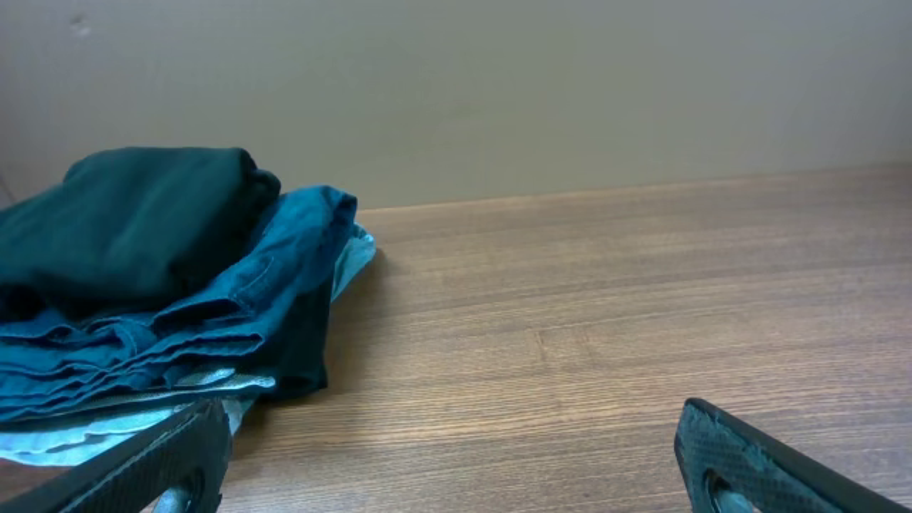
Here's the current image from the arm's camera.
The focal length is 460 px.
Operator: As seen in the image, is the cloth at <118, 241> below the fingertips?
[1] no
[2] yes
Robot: 1
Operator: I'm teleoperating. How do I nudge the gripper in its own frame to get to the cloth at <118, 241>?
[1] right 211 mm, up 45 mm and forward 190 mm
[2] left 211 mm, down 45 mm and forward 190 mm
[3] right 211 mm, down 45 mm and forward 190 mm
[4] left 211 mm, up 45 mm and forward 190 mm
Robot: 2
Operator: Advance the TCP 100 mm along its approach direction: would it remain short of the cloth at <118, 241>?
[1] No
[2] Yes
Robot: 2
